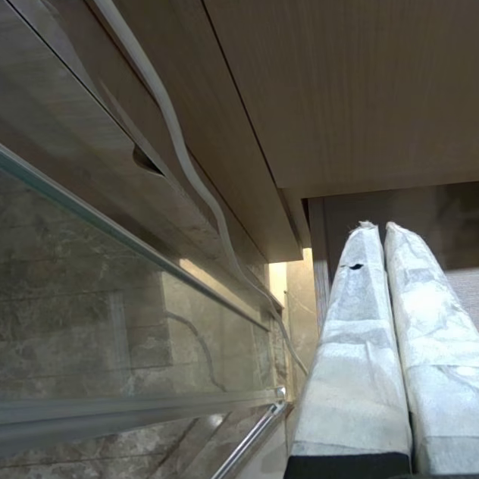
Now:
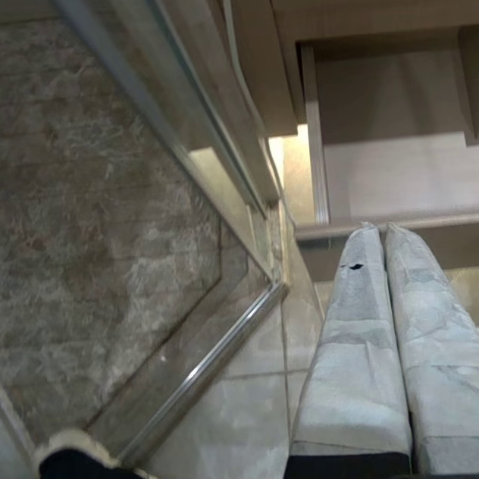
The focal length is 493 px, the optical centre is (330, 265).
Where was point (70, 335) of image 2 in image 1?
[60, 456]
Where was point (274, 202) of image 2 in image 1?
[277, 312]
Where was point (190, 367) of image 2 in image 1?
out of view
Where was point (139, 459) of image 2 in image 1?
out of view
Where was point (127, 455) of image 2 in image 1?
out of view
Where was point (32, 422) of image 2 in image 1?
out of view
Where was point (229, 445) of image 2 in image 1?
out of view
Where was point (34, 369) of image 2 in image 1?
out of view
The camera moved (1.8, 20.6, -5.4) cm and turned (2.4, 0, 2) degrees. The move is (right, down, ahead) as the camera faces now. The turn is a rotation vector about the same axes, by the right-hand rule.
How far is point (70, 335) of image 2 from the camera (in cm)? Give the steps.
Same point in image 1: (60, 456)
Lens distortion: small
Without the rotation = (60, 456) rotated by (-2.4, 0, -2) degrees = (63, 490)
Disparity in y = 490 − 335 = 155 px
Pixels from centre = 490 − 265 = 225 px
Depth = (focal length × move down − pixels from centre × move ahead) / disparity = (493 × 20.6 − 225 × (-5.4)) / 155 = (10155.8 − (-1215)) / 155 = 11370.8 / 155 = 73.4 cm
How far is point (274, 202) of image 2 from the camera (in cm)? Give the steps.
Same point in image 1: (277, 312)
Lens distortion: small
Without the rotation = (277, 312) rotated by (-2.4, 0, -2) degrees = (279, 335)
Disparity in y = 335 − 202 = 133 px
Pixels from centre = 335 − 265 = 70 px
Depth = (focal length × move down − pixels from centre × move ahead) / disparity = (493 × 20.6 − 70 × (-5.4)) / 133 = (10155.8 − (-378)) / 133 = 10533.8 / 133 = 79.2 cm
